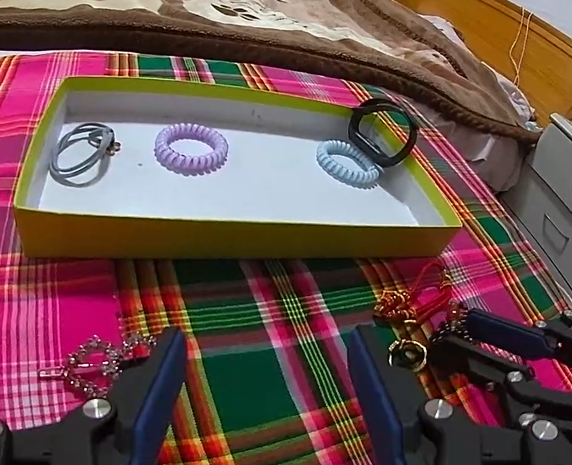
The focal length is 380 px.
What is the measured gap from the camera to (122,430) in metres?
0.07

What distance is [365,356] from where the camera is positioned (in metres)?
0.10

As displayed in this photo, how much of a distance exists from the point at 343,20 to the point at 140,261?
126.7 cm

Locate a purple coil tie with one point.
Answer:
(191, 142)

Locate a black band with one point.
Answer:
(382, 134)

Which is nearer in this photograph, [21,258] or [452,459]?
[452,459]

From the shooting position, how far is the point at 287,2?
3.678 feet

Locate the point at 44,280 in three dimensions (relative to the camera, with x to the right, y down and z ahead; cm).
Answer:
(-11.7, 2.3, 15.6)

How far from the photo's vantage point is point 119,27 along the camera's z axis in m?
0.43

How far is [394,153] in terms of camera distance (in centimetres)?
32.2

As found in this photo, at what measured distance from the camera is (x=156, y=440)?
0.08 m

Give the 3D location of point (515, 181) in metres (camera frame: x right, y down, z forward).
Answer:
(0.637, -0.141, 0.906)

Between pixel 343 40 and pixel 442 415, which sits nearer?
pixel 442 415

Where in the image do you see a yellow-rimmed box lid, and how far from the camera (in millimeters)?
(234, 239), 191 millimeters

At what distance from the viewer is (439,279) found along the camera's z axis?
256 mm

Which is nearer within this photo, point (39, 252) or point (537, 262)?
point (39, 252)

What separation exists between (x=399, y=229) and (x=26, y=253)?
21.0 centimetres

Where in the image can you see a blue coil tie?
[348,163]

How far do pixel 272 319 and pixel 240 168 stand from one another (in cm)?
12.0

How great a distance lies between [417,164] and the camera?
29.6 centimetres

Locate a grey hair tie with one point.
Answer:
[83, 153]

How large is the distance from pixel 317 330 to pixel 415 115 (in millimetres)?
373
